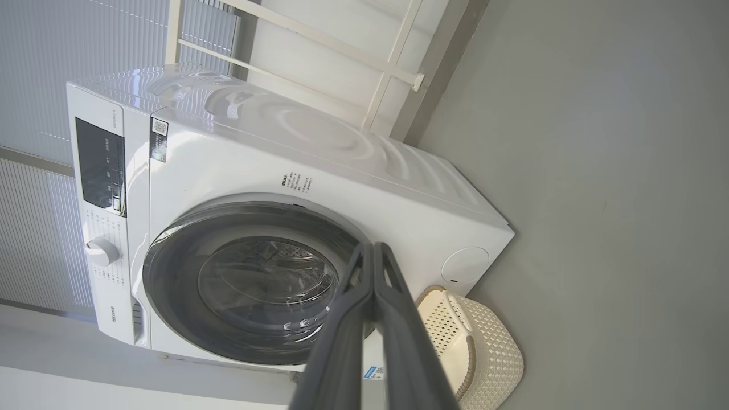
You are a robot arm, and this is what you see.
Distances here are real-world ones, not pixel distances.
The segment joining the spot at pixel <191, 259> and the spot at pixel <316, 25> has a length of 97 cm.
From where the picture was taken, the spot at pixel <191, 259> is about 52 cm away.
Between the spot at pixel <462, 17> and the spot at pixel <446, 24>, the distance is 8 cm.
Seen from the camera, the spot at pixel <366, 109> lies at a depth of 124 cm.
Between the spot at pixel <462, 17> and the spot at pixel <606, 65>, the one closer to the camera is the spot at pixel <606, 65>.
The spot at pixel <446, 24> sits 106 cm from the camera.
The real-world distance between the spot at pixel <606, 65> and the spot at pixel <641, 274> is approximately 38 cm.
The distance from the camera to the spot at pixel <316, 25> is 107 cm.
